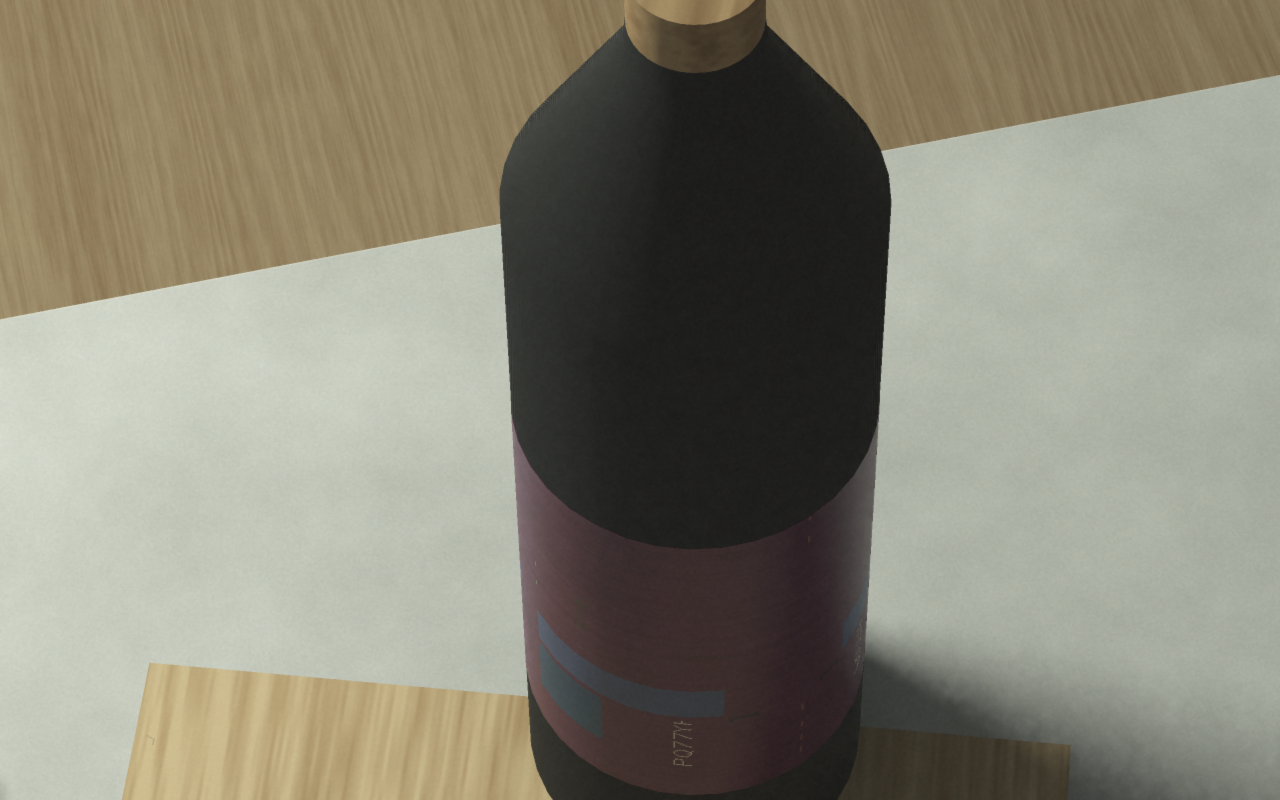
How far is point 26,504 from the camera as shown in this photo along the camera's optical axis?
124.1 centimetres

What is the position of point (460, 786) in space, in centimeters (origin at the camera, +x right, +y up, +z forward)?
(-4.7, -10.2, 118.8)

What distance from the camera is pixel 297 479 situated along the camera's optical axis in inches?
49.00

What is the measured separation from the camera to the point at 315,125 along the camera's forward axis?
2.296 meters

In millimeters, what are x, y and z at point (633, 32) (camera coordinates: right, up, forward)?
(-1, 78, 948)

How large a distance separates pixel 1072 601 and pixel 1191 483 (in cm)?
5.2

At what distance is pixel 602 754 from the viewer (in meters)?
1.137

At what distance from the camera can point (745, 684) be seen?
1099 millimetres

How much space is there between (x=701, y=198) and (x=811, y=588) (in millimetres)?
147

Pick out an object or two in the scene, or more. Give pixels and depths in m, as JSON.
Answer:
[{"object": "bottle", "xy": [695, 411], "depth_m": 0.999}]

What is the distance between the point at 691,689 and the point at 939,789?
11.5 cm

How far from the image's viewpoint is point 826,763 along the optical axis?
115.9cm

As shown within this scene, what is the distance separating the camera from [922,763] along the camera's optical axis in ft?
3.906

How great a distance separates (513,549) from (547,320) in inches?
9.53

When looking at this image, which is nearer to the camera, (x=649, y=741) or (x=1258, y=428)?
(x=649, y=741)

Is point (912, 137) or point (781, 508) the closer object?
point (781, 508)

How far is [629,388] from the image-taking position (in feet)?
3.269

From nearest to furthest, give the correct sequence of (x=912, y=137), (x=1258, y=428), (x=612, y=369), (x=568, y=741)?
1. (x=612, y=369)
2. (x=568, y=741)
3. (x=1258, y=428)
4. (x=912, y=137)
